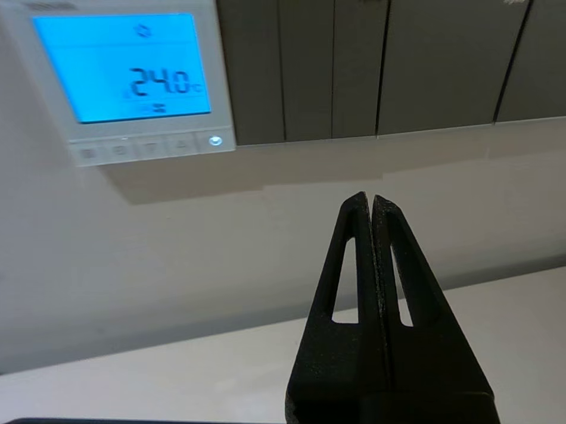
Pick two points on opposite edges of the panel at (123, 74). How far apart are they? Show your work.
Real size ≈ 8.7 cm
Endpoints: (33, 84), (224, 64)
Size in pixels = √((224 - 33)² + (84 - 64)²) = 192 px
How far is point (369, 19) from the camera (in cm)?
19.9
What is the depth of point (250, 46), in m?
0.194
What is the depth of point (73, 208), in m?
0.246
